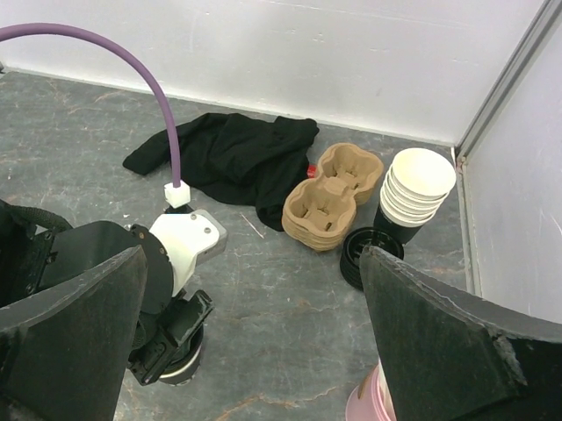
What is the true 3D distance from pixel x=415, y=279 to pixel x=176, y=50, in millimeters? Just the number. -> 858
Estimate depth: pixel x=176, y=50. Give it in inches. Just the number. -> 32.7
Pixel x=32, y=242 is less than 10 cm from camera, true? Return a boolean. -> false
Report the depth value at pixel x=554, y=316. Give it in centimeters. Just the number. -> 49.0
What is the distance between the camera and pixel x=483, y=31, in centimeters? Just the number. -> 68.8
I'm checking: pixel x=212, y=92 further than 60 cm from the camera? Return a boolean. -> true
